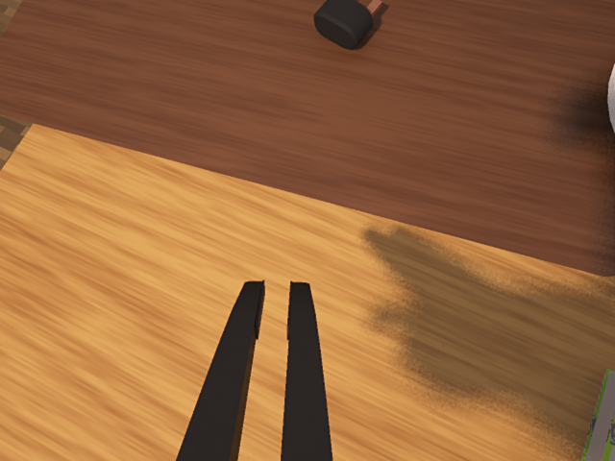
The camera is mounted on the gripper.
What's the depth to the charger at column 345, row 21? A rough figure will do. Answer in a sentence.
The charger at column 345, row 21 has a depth from the camera of 27cm.
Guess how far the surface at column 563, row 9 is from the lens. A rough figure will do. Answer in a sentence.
Looking through the camera, the surface at column 563, row 9 is about 29cm away.
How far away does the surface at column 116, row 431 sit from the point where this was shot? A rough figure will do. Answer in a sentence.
The range from the camera to the surface at column 116, row 431 is 23cm.
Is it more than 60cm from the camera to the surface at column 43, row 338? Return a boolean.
false
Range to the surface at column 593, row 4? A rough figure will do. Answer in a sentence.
The surface at column 593, row 4 is at a depth of 29cm.
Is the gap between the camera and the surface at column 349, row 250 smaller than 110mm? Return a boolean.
false
